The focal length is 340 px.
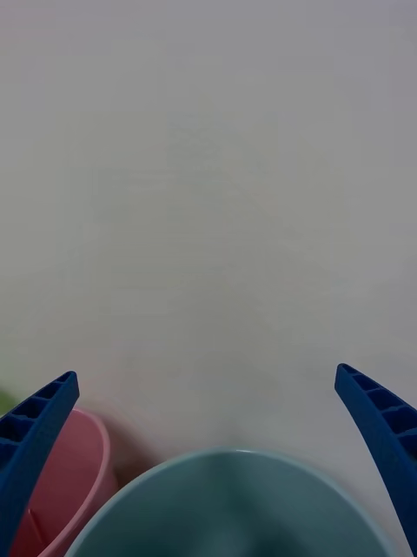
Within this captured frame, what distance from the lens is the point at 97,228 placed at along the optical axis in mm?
236

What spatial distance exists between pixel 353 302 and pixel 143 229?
132mm

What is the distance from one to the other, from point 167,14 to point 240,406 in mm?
237

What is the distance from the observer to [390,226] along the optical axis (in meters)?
0.161

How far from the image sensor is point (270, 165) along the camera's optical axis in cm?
17.6

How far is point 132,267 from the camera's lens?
0.766 ft

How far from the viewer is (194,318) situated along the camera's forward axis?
22.5 centimetres

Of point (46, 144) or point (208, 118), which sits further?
point (46, 144)

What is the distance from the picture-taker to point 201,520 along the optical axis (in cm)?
22.8

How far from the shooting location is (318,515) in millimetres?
196

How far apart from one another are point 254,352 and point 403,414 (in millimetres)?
112

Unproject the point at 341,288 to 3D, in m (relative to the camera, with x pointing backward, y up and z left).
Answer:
(-0.179, -0.004, -0.072)

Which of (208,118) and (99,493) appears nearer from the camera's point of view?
(208,118)

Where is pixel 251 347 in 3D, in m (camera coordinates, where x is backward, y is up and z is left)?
(-0.213, -0.041, -0.029)

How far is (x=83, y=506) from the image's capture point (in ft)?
0.672

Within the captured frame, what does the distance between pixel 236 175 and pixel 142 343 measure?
0.139 metres

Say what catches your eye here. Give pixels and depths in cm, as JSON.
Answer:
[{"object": "pink bin", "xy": [75, 470], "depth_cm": 30.1}]
